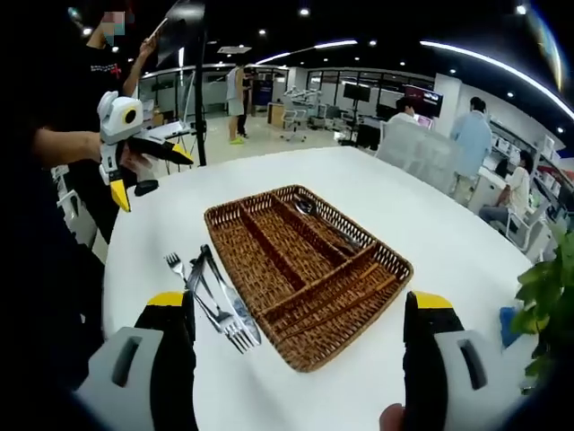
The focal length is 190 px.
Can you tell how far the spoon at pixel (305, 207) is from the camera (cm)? Its depth is about 45 centimeters.
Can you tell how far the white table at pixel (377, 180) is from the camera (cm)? Its depth is about 70 centimeters.
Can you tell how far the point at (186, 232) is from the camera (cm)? Its depth is about 38 centimeters.
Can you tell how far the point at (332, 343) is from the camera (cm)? Its depth is about 21 centimeters.
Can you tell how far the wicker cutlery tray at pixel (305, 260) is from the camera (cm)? Its depth is about 34 centimeters.
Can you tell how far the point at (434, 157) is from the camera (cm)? Its depth is about 73 centimeters.
